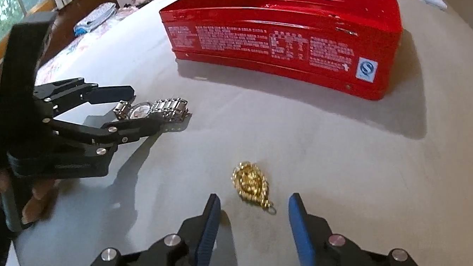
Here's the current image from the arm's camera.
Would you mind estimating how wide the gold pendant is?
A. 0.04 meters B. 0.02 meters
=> B
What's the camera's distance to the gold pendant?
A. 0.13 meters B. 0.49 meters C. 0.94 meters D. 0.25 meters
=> A
